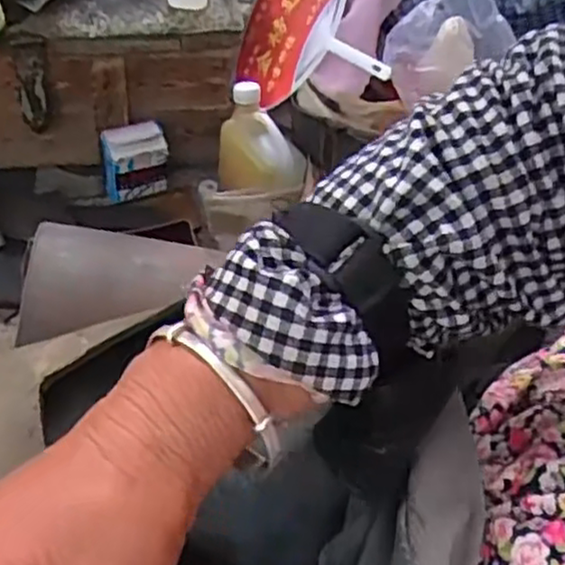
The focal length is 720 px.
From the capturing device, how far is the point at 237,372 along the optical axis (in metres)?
0.237

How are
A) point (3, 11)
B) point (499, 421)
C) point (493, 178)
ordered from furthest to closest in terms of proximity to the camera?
point (3, 11)
point (499, 421)
point (493, 178)

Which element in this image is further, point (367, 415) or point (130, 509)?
point (367, 415)

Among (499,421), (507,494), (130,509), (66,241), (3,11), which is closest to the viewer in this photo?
(130,509)

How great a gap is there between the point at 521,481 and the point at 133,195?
2.204ft

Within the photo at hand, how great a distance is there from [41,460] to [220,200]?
0.563 metres

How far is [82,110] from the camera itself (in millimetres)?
813

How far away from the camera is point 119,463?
220 millimetres

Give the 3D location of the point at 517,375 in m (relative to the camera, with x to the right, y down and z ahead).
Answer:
(0.112, 0.044, 0.356)

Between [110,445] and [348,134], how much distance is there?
0.543m

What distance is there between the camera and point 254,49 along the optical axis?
2.678 ft

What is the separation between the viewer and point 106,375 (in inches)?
12.76

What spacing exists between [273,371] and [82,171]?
0.716 metres

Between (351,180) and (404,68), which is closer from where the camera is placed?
(351,180)

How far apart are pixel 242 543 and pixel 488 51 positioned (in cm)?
54.7

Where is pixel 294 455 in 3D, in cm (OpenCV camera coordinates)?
(0.5, 7.4, 31.6)

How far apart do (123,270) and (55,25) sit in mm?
322

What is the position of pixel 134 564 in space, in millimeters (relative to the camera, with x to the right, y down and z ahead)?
(-44, 83, 214)

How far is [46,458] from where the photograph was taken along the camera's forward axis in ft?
0.749

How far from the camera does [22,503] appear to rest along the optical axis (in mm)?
214

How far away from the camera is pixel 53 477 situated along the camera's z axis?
219 millimetres

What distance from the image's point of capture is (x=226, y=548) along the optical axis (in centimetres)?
32.4
